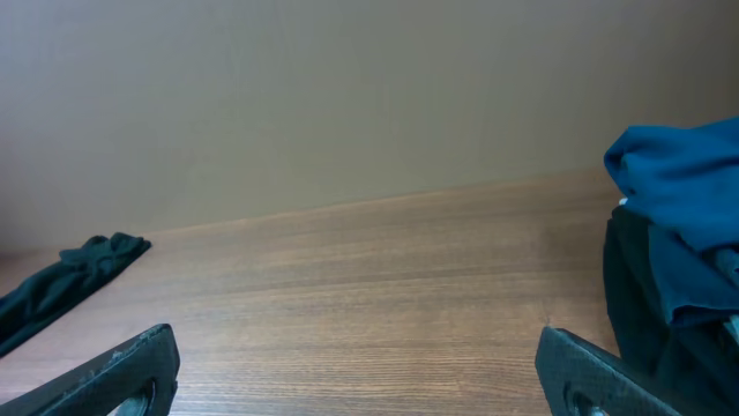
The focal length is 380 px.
How long is a straight line from the fingertips to the fabric at (671, 165), in inches?
~12 inches.
